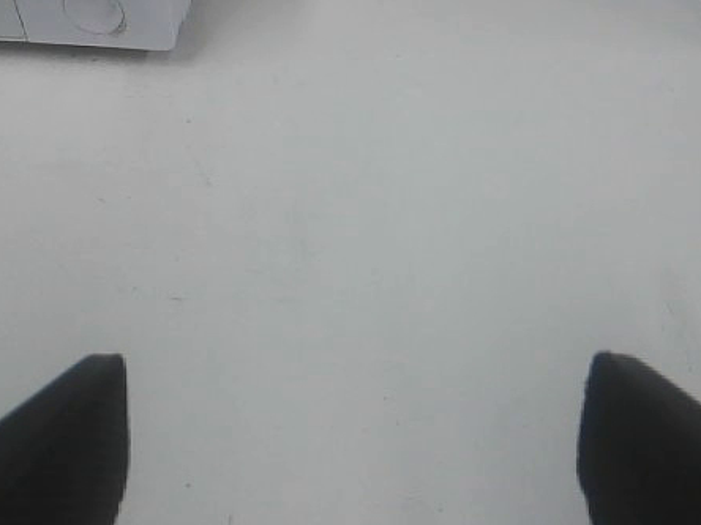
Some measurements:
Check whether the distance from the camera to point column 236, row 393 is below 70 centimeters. Yep
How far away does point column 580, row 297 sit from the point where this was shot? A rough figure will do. About 43 centimeters
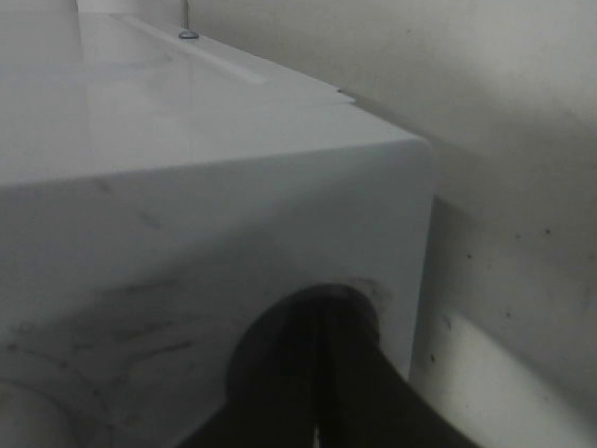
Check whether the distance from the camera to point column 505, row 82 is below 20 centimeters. Yep
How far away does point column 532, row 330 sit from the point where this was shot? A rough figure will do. About 11 centimeters
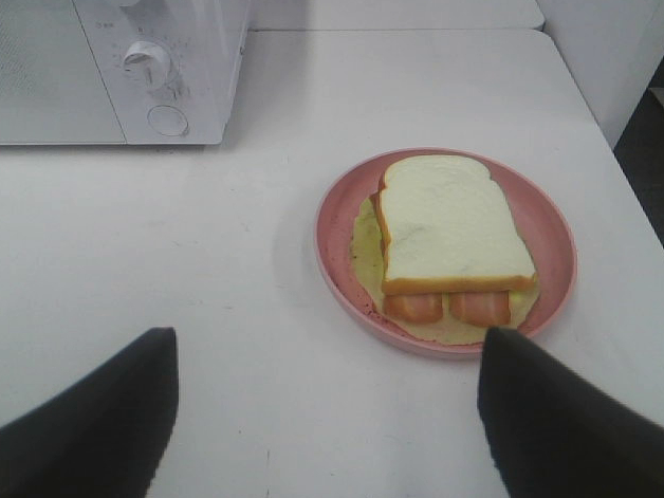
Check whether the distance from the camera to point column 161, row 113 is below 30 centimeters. Nope
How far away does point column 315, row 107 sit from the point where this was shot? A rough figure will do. About 58 centimeters
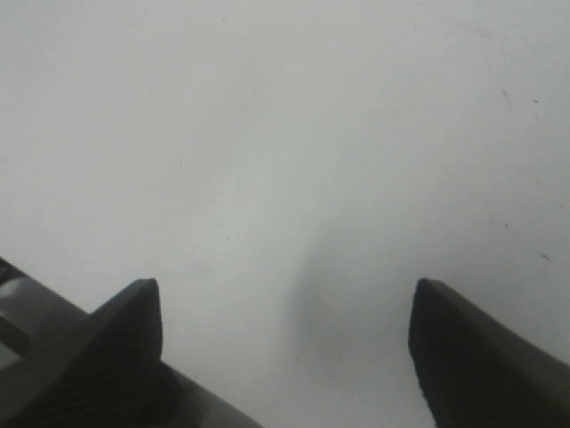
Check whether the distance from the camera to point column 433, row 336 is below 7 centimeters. Nope
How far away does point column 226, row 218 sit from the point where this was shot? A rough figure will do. About 24 centimeters
